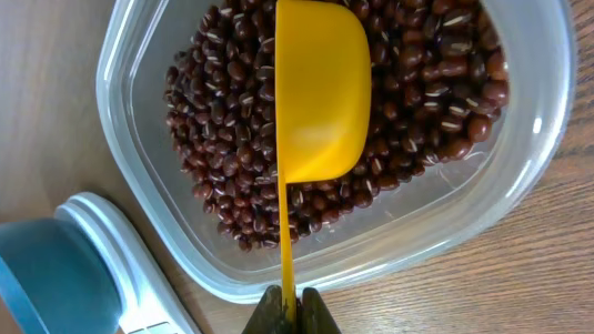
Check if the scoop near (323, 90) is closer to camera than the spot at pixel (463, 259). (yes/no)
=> Yes
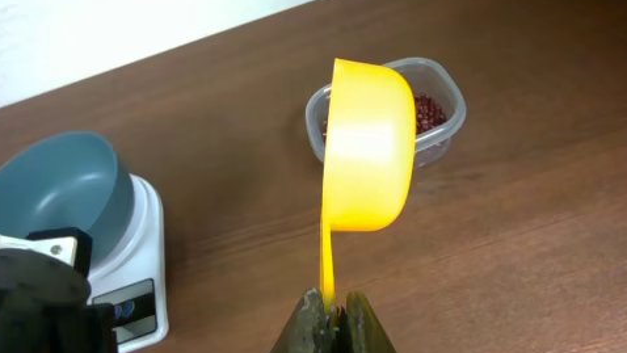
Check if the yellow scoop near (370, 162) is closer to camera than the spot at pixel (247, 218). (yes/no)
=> Yes
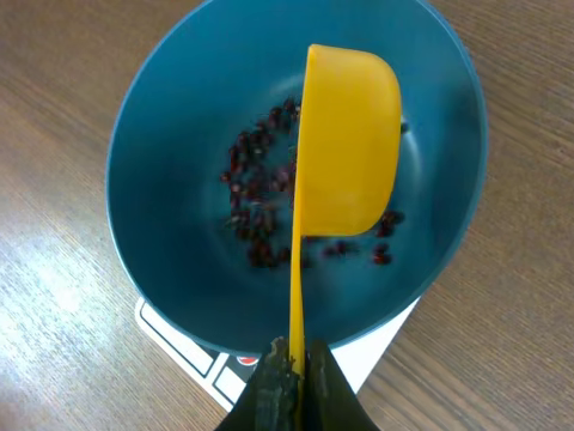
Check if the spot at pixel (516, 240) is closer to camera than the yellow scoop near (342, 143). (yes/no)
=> No
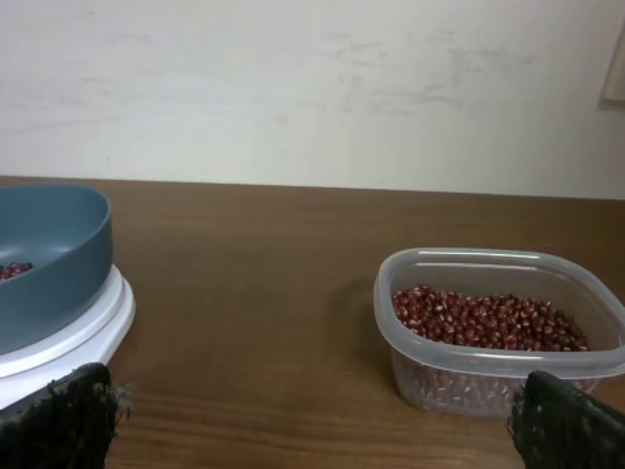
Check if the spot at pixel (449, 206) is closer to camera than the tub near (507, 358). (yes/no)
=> No
